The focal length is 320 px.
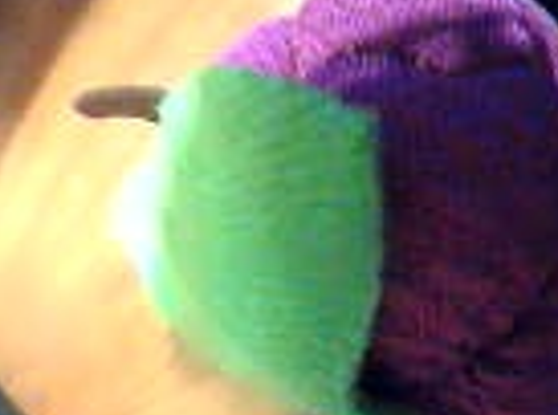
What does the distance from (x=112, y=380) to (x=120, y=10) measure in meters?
0.164

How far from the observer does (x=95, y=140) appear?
0.110 m

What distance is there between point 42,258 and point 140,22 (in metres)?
0.116

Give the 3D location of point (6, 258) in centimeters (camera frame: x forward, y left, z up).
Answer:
(12.2, 14.1, -2.5)

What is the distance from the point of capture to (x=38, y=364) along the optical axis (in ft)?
0.415

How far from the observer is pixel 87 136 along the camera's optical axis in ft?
0.362

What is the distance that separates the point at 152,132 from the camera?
0.106 m

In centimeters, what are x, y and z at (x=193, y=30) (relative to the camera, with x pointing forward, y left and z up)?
(10.2, 2.4, 6.2)

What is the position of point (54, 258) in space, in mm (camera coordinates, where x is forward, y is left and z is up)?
(118, 100, -22)

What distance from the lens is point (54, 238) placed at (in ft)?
0.383

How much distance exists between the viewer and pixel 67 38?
106 millimetres

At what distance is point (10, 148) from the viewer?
0.376 ft

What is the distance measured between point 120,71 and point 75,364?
0.463ft

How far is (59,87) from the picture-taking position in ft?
0.356

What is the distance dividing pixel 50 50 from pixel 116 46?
36 millimetres

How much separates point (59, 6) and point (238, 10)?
0.082 metres

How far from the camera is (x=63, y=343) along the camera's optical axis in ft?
0.401

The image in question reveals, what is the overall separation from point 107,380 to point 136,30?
6.11 inches
